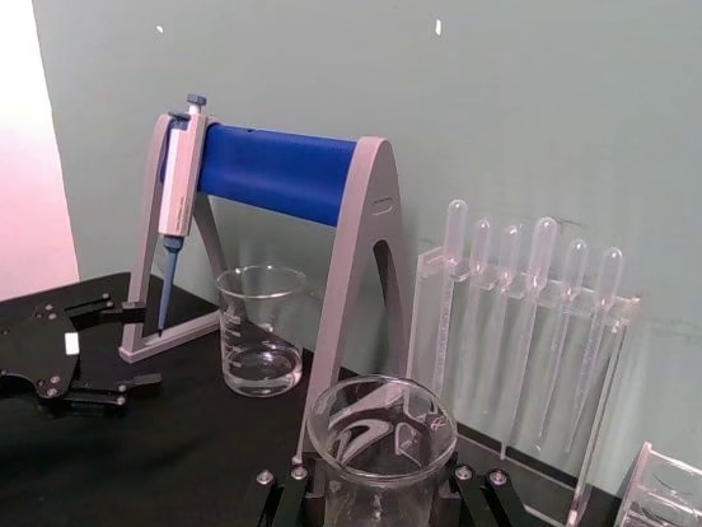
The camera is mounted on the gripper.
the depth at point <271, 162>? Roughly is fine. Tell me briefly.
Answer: Close to 0.44 meters.
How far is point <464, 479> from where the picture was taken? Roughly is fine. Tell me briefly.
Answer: About 0.14 meters from the camera.
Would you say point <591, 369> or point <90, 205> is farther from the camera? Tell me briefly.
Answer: The more distant is point <90, 205>.
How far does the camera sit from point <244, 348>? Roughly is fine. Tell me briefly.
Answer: 0.50 meters.
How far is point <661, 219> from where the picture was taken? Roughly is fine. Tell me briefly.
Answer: 0.34 meters.
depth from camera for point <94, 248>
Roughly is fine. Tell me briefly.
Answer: I'd estimate 0.98 meters.
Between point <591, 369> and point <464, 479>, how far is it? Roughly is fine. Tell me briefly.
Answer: 0.30 meters
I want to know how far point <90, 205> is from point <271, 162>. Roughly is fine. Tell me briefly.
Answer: Somewhere around 0.65 meters.
